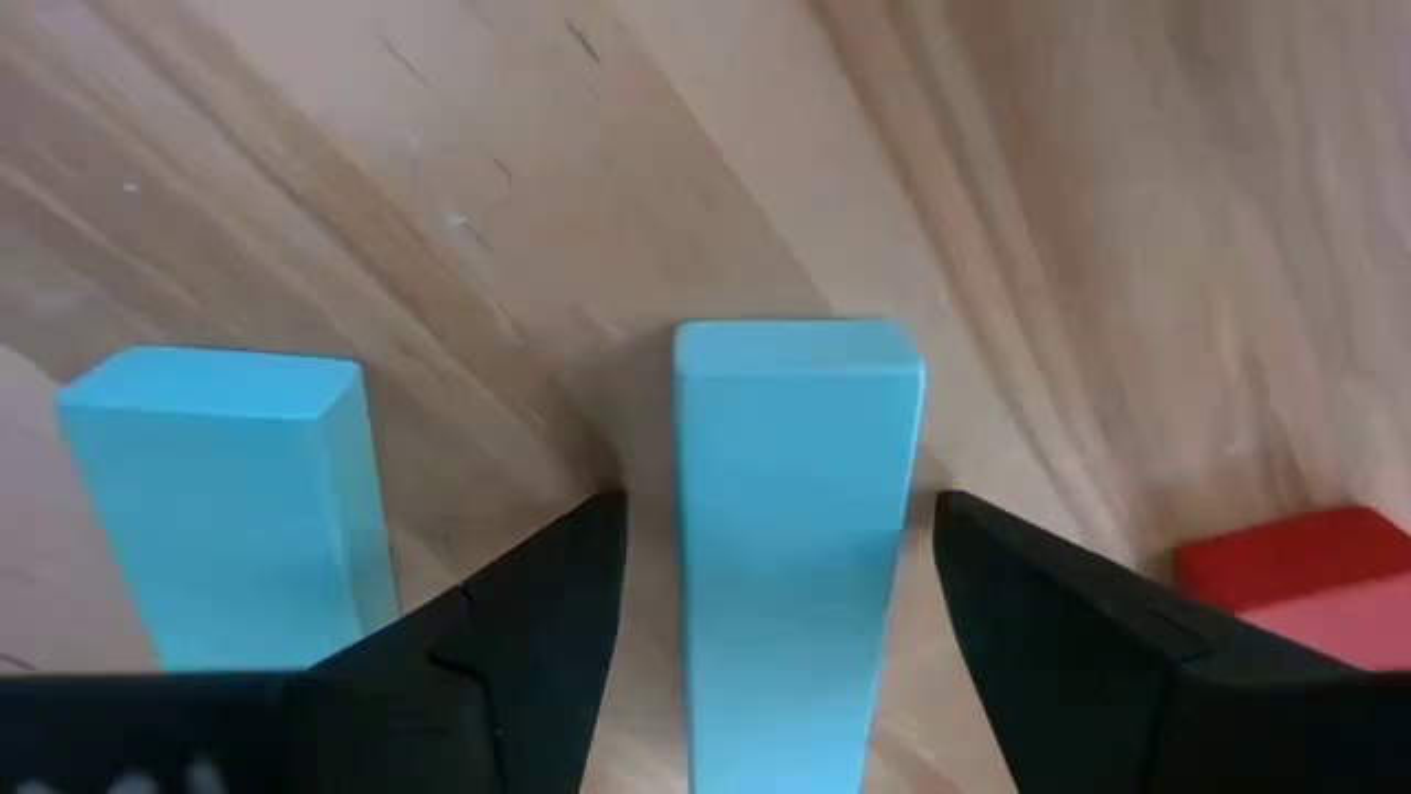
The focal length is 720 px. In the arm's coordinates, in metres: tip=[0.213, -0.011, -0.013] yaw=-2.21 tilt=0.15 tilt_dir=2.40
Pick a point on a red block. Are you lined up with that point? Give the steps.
Red block: pixel (1301, 583)
Where the gripper would land: (788, 521)
Offset right in the image ≈ 0.078 m
Offset up in the image ≈ -0.007 m
Image right, in the arm's axes = (cos(yaw), sin(yaw)) = (cos(-2.21), sin(-2.21)) = (-0.597, -0.803)
Image up, in the arm's axes = (-sin(yaw), cos(yaw)) = (0.803, -0.597)
Move = offset right * image right + offset up * image up = 0.078 * (-0.597, -0.803) + (-0.007) * (0.803, -0.597) = (-0.052, -0.058) m
New position = tip + move = (0.213, -0.011) + (-0.052, -0.058) = (0.161, -0.069) m
Length of the move = sqrt((-0.052)^2 + (-0.058)^2) = 0.078 m
Lined up (within 0.02 m)? 0.078 >= 0.02, so no
